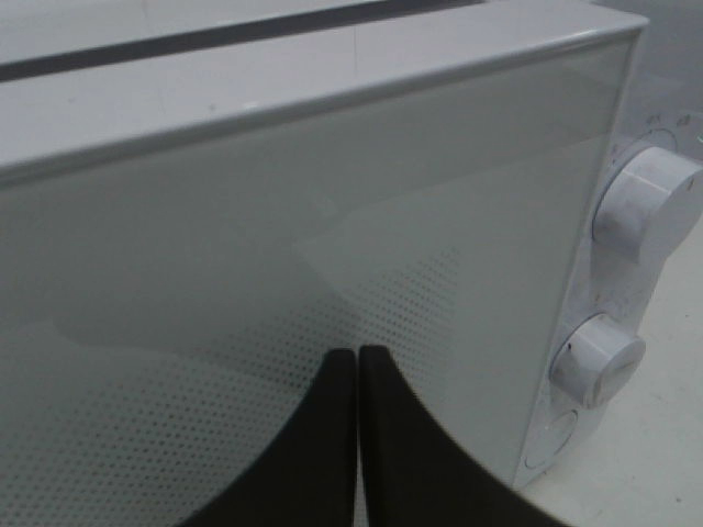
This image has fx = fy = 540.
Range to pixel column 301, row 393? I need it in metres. Roughly 0.128 m
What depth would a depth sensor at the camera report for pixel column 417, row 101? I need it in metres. Roughly 0.107 m
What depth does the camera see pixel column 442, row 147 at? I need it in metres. Roughly 0.116 m
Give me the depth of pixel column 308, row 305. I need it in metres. Roughly 0.115 m
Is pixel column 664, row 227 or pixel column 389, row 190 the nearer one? Pixel column 389, row 190
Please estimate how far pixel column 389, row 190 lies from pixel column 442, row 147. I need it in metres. Roughly 0.015 m
